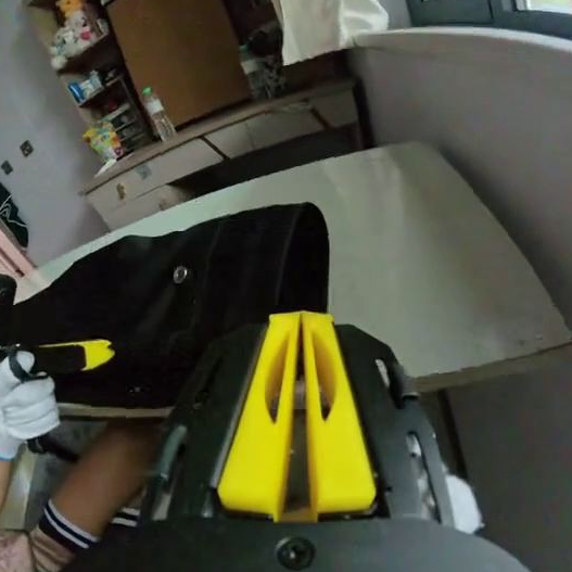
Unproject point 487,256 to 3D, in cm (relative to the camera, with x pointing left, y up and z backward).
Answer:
(-20.9, 3.5, -27.6)

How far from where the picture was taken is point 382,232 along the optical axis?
14.01 inches

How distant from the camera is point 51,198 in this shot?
199.1cm

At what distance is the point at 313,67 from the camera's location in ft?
3.924

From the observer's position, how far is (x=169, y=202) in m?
1.435

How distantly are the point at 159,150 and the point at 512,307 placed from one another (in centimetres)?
142.9

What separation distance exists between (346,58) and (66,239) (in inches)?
97.87

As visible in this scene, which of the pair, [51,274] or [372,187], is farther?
[51,274]

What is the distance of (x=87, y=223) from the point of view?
7.100 ft

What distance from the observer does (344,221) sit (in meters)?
0.394

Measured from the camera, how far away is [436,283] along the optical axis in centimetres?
27.5

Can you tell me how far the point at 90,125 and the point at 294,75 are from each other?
3.881 ft

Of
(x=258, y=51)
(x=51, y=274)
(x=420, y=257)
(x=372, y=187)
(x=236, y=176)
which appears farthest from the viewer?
(x=236, y=176)

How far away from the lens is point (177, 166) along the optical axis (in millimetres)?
1307

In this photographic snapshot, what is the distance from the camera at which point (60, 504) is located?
1.246ft

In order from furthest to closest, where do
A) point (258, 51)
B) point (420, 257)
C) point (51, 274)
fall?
point (258, 51)
point (51, 274)
point (420, 257)

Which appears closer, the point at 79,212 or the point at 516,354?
the point at 516,354

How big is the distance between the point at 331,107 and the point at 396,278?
1.089 metres

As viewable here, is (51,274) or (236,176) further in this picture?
(236,176)

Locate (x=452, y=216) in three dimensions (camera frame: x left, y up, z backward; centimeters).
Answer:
(-20.3, 8.9, -33.9)

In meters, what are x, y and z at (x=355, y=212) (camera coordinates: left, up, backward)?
(-0.093, 0.101, -0.404)

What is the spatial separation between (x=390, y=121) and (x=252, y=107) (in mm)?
599

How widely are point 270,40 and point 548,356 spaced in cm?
149.9
